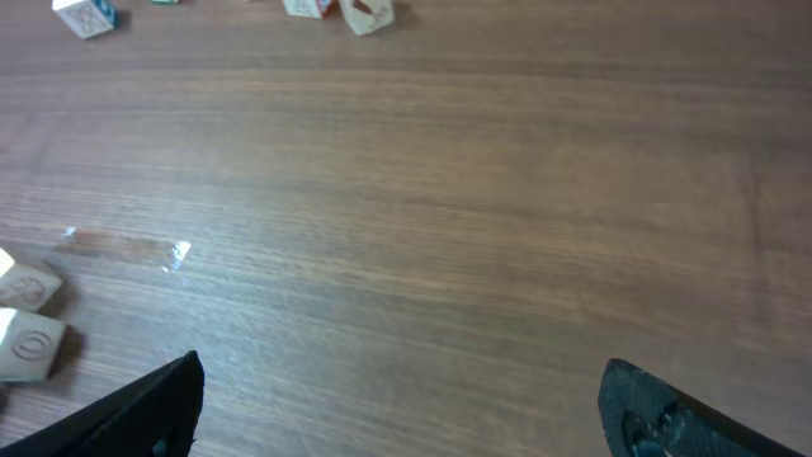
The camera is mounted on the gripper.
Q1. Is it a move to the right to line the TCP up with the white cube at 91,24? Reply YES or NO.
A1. NO

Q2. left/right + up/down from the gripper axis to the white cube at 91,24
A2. You'd move 267 millimetres left and 84 millimetres up.

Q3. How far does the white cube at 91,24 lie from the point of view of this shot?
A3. Somewhere near 348 millimetres.

